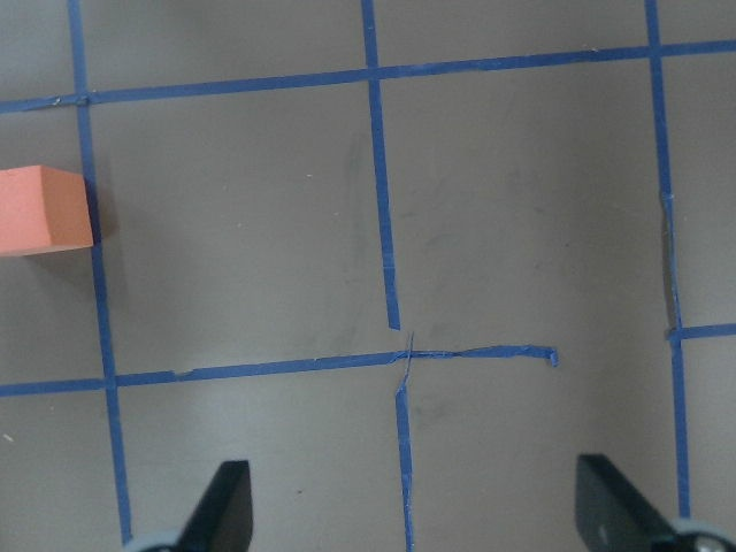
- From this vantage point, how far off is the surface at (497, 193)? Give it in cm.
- 44.6 cm.
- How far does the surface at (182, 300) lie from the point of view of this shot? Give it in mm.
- 449 mm.
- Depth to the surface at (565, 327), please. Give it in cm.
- 45.2 cm.
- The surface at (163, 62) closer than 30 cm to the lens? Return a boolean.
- False
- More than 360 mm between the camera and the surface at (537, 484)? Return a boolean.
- True
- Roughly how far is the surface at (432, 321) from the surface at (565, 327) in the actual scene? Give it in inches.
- 4.4 in.
